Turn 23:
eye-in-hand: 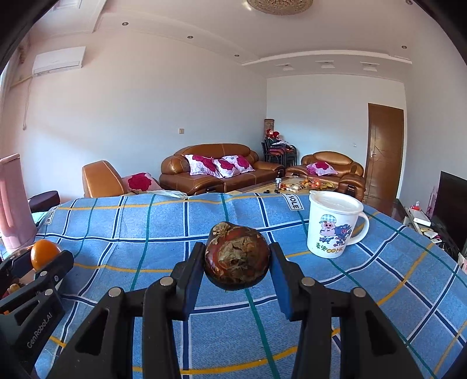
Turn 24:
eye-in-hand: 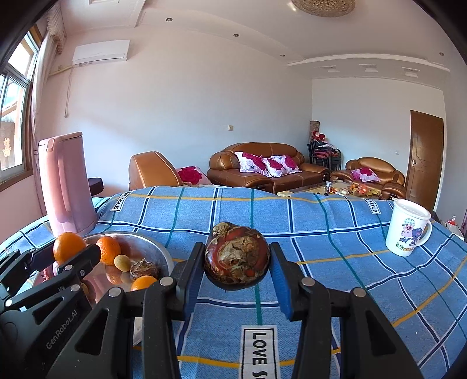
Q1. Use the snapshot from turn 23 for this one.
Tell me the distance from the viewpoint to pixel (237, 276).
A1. 94 mm

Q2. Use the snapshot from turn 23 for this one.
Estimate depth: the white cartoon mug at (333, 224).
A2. 243 mm

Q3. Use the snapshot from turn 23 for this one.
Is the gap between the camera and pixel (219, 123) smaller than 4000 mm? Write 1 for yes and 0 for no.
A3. 1

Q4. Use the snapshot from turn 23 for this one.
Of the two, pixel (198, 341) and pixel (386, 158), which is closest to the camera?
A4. Pixel (198, 341)

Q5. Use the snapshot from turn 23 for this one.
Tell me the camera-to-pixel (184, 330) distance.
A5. 146 mm

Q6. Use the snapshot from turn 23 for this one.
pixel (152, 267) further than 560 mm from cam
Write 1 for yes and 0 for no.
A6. 0

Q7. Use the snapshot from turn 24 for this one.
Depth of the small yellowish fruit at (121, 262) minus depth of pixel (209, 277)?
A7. 111 mm

